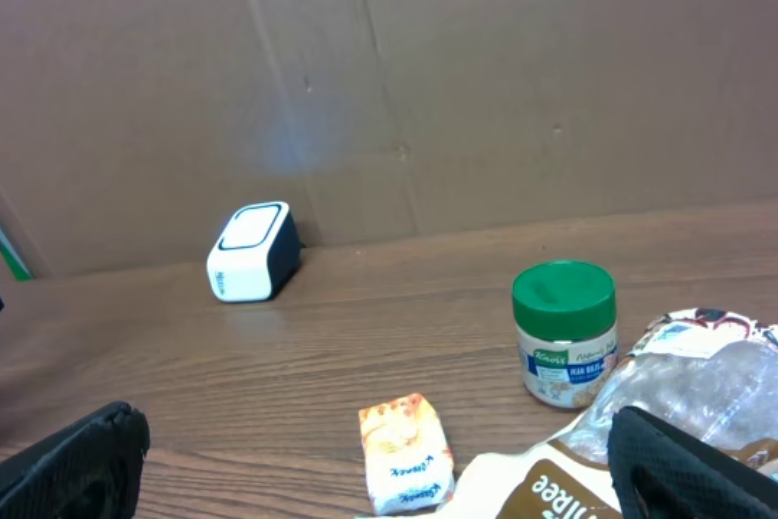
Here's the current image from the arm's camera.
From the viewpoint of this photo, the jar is 289 millimeters away.
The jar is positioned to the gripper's right.
